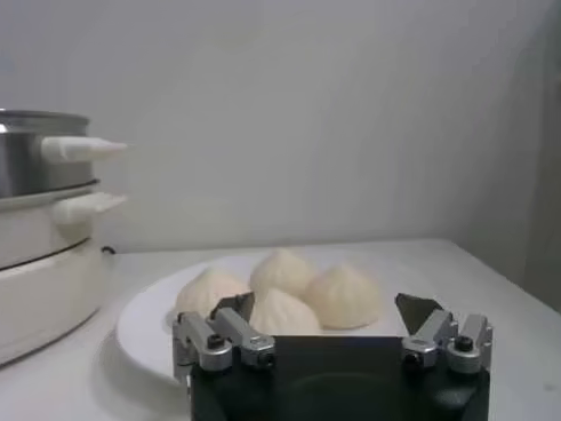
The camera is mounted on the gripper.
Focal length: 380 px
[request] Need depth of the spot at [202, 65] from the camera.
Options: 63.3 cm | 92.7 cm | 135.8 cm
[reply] 63.3 cm
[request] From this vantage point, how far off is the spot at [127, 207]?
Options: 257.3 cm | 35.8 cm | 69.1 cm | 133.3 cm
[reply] 69.1 cm
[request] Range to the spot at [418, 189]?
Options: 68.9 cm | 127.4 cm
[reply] 68.9 cm
